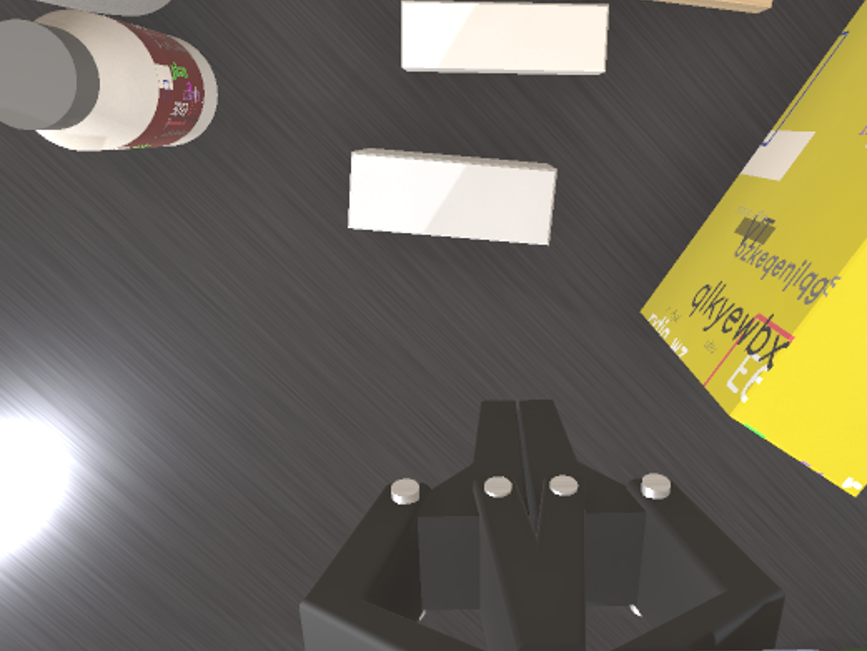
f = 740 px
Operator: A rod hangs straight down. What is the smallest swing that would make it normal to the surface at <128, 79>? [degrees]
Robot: 65
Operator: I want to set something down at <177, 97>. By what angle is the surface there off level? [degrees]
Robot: 90
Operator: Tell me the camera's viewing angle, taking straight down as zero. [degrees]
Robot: 16
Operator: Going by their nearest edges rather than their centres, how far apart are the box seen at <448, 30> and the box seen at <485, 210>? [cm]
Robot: 3.2
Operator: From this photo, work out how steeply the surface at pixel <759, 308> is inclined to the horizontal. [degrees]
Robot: 90
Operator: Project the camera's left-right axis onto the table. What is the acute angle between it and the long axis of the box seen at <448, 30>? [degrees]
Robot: 0
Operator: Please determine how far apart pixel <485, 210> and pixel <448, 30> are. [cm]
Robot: 6.9
